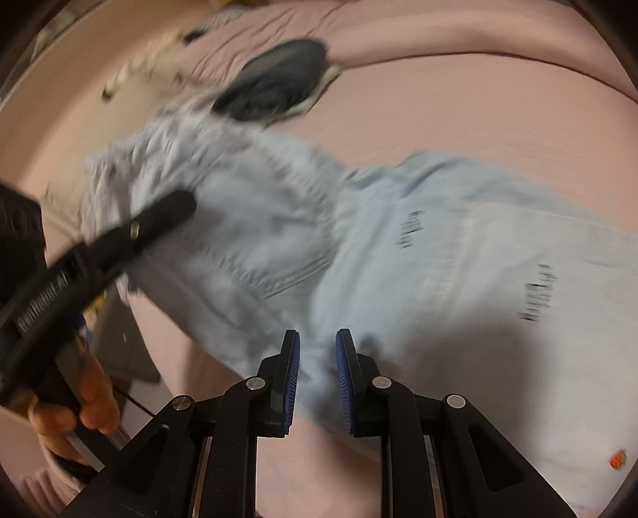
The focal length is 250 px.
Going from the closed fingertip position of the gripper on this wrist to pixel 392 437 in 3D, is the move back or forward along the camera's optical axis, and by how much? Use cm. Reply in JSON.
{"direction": "back", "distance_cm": 7.8}

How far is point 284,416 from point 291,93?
1.554ft

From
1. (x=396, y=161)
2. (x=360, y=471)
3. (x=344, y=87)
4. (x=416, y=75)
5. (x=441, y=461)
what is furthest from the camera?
(x=344, y=87)

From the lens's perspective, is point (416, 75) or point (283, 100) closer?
point (416, 75)

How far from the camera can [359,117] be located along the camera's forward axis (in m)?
0.276

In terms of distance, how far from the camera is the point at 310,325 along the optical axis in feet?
0.492

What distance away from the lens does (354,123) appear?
10.77 inches

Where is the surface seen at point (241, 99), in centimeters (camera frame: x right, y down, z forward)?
(-14.8, -33.6, 38.0)

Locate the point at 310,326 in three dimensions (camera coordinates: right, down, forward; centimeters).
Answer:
(-0.4, 3.4, 15.0)

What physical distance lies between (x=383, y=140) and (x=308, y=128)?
5.92 inches

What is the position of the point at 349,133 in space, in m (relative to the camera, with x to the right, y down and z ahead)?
(0.040, -0.169, 0.266)

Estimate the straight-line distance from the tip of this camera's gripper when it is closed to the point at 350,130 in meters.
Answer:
0.257

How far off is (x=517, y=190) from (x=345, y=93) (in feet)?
1.140

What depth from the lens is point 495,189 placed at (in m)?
0.123

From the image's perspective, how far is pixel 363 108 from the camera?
284mm

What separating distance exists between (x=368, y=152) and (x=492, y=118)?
0.485 ft

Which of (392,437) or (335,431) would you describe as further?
(335,431)

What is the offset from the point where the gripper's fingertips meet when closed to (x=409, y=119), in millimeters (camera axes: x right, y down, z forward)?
(104, -209, 98)

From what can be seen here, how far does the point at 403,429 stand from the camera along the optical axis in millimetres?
53

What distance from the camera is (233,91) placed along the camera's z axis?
1.231 feet

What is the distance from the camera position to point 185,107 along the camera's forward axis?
1.608 feet

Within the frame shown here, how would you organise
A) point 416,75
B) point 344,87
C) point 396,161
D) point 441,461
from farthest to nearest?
point 344,87
point 416,75
point 396,161
point 441,461

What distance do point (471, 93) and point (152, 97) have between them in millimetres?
1103

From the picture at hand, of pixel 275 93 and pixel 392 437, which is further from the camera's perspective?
pixel 275 93

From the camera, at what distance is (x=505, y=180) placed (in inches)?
4.82

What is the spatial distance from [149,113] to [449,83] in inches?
40.80

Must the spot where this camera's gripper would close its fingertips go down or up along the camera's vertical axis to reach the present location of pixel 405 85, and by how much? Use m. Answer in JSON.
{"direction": "up", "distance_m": 0.310}
